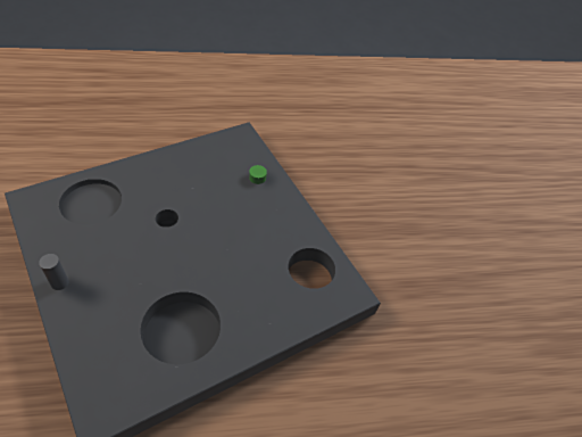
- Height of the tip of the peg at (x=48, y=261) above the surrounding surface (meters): 0.023 m
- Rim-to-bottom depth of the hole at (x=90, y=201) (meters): 0.005 m
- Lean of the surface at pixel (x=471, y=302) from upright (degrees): 90 degrees
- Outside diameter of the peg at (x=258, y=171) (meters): 0.012 m
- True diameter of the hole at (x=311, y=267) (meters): 0.030 m
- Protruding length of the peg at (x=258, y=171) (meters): 0.007 m
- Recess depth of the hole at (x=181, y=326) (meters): 0.012 m
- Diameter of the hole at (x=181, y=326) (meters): 0.044 m
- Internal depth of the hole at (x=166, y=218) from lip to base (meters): 0.011 m
